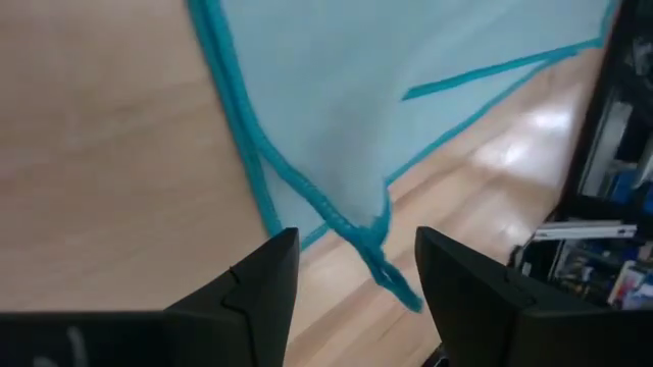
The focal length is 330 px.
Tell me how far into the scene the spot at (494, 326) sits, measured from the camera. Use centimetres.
Around 6 centimetres.
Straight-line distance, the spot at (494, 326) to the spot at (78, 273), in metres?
The distance is about 0.11 metres.
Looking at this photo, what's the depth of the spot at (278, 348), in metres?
0.08 metres from the camera.
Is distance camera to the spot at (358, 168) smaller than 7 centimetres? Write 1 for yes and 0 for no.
0
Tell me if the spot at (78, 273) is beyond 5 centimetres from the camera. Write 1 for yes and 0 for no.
1
